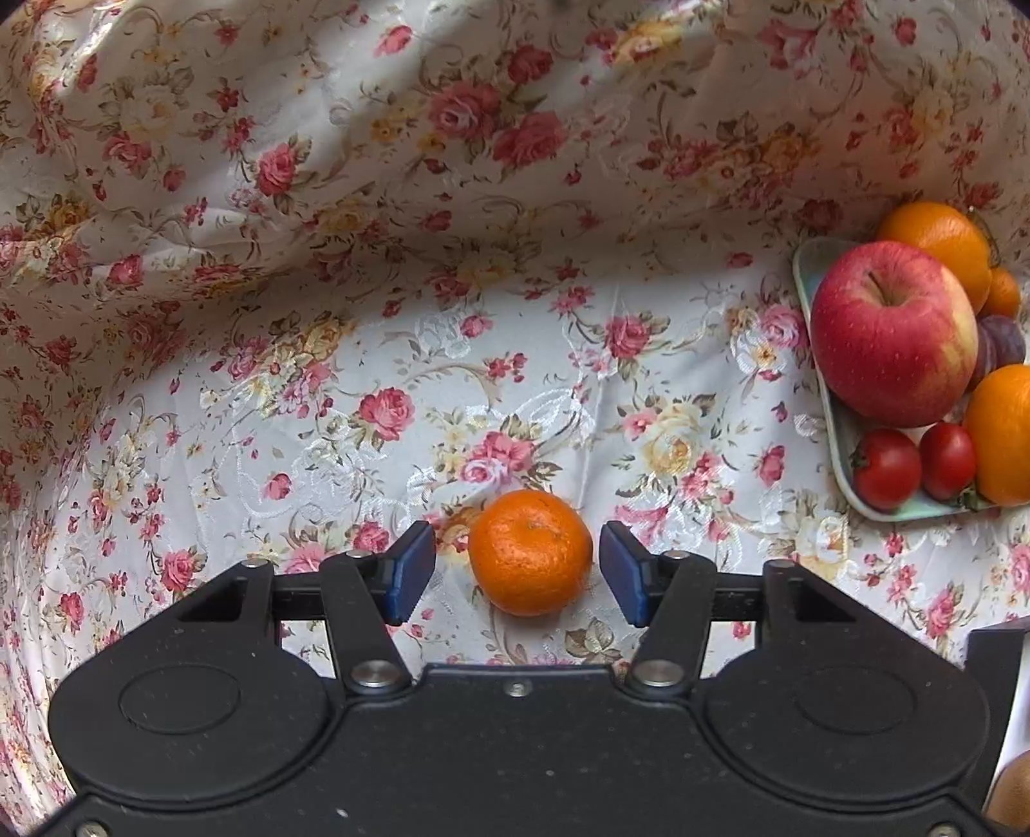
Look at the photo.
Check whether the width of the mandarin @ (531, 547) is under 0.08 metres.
yes
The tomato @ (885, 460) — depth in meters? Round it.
roughly 0.15 metres
